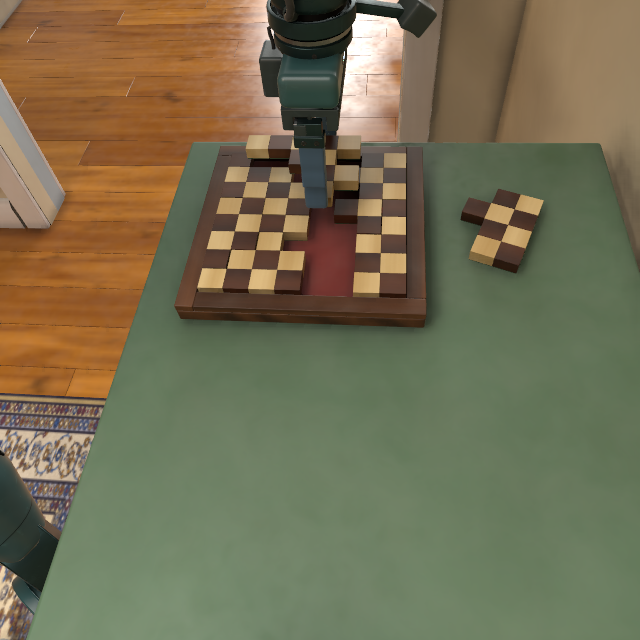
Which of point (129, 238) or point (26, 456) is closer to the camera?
point (26, 456)

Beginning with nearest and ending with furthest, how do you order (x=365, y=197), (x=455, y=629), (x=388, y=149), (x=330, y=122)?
(x=455, y=629) → (x=330, y=122) → (x=365, y=197) → (x=388, y=149)

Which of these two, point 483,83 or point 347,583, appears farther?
point 483,83

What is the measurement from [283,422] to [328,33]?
30.6cm

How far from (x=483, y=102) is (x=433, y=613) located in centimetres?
117.4

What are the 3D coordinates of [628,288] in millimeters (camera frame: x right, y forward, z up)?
(286, 525, 29)

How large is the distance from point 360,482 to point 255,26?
7.789 ft

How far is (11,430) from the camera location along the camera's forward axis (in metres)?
1.349

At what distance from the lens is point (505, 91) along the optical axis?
4.127ft

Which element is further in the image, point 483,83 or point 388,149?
point 483,83

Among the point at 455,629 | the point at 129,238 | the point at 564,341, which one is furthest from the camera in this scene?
the point at 129,238

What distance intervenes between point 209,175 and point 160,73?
181.1 centimetres

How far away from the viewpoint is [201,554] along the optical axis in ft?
1.356

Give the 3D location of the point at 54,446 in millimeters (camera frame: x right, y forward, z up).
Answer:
(-618, 1318, -294)

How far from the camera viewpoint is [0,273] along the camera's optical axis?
1.650m

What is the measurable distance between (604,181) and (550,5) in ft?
1.647

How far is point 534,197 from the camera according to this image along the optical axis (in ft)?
1.971

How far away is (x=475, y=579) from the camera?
0.392m

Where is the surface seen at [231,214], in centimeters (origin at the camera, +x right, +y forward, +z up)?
(-9.0, 57.3, 10.7)

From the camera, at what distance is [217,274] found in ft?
1.734

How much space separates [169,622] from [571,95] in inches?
32.47

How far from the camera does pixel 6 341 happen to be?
1507mm

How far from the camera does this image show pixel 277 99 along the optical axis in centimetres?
205.8
